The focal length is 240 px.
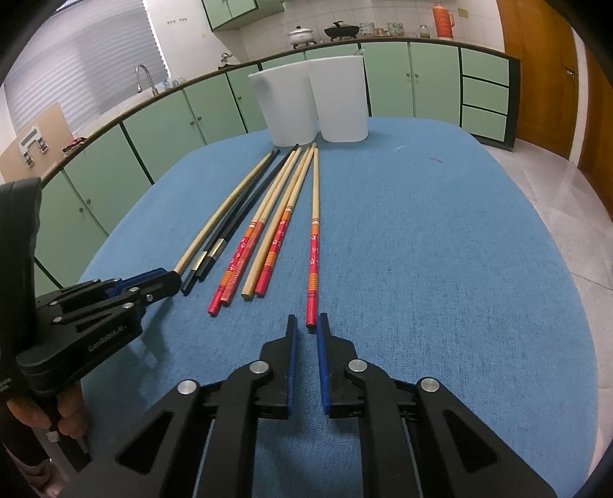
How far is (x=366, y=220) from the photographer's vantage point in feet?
0.586

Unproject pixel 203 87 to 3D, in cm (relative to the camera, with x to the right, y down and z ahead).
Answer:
(-73.4, -122.9, 121.4)

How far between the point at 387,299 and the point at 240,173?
0.841ft

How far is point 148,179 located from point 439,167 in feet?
4.969

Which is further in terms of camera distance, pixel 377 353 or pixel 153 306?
pixel 153 306

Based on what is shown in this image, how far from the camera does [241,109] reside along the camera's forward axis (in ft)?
5.260

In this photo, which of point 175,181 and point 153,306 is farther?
point 175,181

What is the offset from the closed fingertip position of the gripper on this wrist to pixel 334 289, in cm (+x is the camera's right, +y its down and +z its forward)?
(1.6, -1.9, 1.4)

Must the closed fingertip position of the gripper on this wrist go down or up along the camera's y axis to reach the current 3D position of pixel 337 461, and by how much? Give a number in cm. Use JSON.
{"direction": "down", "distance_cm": 5.6}

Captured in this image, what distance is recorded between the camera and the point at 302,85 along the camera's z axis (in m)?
0.237

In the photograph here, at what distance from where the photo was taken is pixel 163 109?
1040mm

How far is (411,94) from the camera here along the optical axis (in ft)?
4.174

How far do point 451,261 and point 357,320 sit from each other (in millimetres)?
77

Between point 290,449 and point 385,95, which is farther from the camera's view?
point 385,95

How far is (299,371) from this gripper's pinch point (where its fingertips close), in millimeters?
27

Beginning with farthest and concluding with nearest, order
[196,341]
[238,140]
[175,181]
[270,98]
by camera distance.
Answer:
[238,140] → [175,181] → [270,98] → [196,341]

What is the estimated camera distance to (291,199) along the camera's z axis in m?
0.213

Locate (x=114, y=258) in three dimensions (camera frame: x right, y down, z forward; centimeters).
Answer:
(-26.5, -0.3, 24.4)

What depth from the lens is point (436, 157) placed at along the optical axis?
22.8cm

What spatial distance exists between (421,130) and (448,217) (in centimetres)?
21.5

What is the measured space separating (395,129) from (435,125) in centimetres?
8.5

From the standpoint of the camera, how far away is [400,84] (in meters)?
1.254

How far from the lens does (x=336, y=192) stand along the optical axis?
21.3 centimetres

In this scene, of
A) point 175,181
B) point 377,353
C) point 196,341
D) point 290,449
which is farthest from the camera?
point 175,181

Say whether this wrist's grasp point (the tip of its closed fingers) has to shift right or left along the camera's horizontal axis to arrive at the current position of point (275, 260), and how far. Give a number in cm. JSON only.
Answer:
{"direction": "left", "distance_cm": 2.4}

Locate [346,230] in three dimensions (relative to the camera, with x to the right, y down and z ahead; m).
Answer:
(0.030, -0.023, 0.177)

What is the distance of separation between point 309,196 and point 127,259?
9.23 inches
